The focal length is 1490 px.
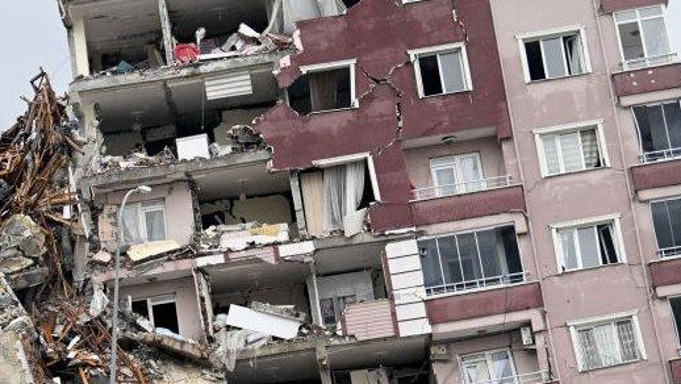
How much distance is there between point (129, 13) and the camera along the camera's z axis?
2169 inches

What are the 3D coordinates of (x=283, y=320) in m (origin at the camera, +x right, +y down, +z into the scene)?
(-1.90, 4.26, 49.34)

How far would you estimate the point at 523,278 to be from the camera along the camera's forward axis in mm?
50681

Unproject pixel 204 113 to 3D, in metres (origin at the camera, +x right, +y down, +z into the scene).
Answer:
(-5.10, -2.93, 55.67)

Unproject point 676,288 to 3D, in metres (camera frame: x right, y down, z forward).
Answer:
(11.16, 3.23, 50.19)

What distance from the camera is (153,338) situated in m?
46.7

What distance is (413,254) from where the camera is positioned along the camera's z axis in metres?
50.5

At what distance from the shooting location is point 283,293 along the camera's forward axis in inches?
2083

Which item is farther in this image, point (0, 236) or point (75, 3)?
point (75, 3)

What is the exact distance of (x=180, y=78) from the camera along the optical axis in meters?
52.8

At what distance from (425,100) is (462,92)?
132cm

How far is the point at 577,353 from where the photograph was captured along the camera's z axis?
162ft

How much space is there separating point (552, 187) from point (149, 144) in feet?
50.4

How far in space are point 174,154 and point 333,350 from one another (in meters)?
9.60

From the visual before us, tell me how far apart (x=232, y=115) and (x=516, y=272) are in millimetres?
12407

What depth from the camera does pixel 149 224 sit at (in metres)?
51.7

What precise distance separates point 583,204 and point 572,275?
2620 mm

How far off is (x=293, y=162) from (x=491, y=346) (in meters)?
9.26

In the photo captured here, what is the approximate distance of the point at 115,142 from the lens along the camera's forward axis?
5631cm

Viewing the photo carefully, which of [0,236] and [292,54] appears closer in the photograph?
[0,236]
